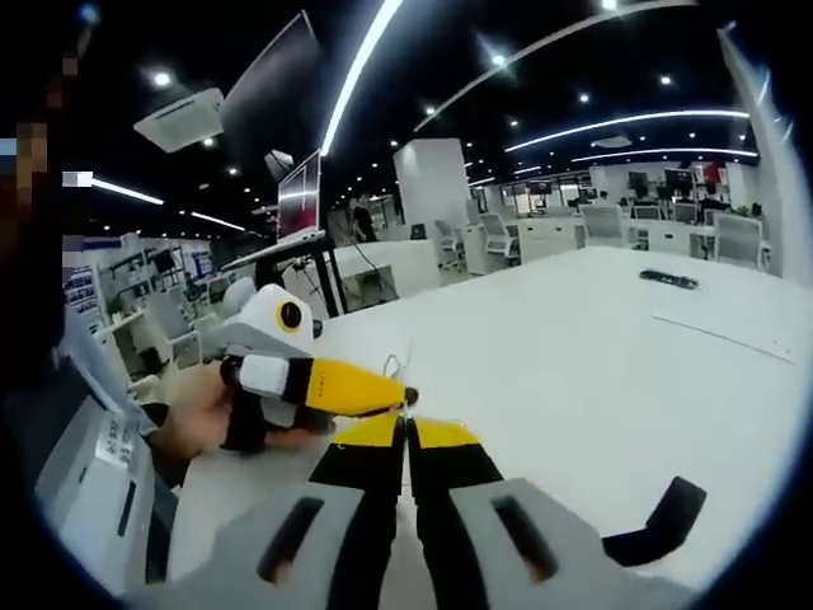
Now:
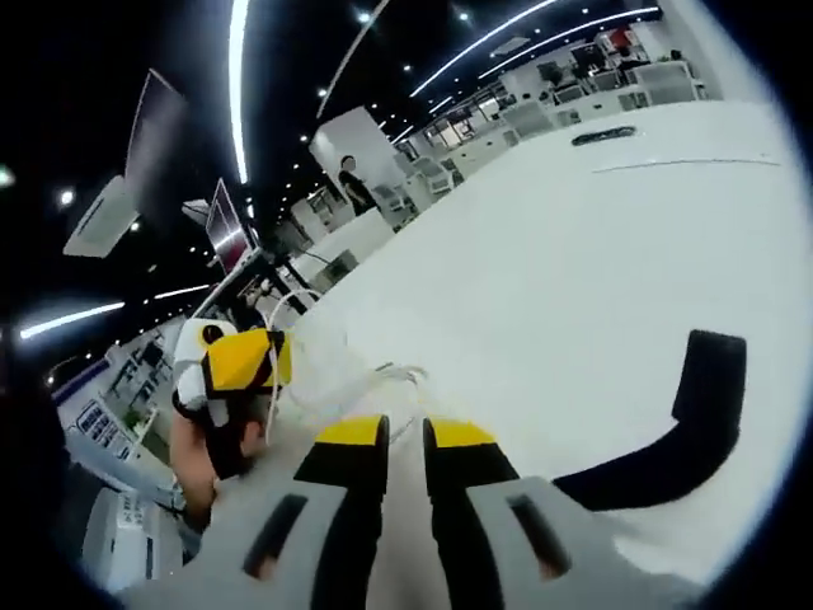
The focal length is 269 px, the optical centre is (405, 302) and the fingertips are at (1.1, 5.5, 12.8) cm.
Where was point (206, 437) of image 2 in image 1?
[233, 407]
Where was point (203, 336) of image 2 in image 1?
[282, 314]
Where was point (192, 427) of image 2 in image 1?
[222, 391]
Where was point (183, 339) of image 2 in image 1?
[259, 306]
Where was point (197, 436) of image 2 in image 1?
[223, 400]
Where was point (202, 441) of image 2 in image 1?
[226, 407]
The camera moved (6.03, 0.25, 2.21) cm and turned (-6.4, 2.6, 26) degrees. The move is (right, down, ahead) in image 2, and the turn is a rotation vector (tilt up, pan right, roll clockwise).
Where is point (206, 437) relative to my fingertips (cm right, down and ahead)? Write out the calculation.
In image 1: (233, 407)
Lens distortion: too large to triangulate
Depth by eye ≈ 14.8 cm
Right of the camera ≈ -15.7 cm
Down from the camera ≈ 10.7 cm
Offset = (right, down, depth) - fingertips = (-15.7, 10.7, 14.8) - (1.1, 5.5, 12.8) = (-16.8, 5.2, 2.0) cm
Between the fingers? no
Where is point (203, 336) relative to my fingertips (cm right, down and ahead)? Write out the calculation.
In image 1: (282, 314)
Lens distortion: too large to triangulate
Depth by eye ≈ 17.3 cm
Right of the camera ≈ -16.4 cm
Down from the camera ≈ 2.8 cm
Offset = (right, down, depth) - fingertips = (-16.4, 2.8, 17.3) - (1.1, 5.5, 12.8) = (-17.5, -2.7, 4.5) cm
Between the fingers? no
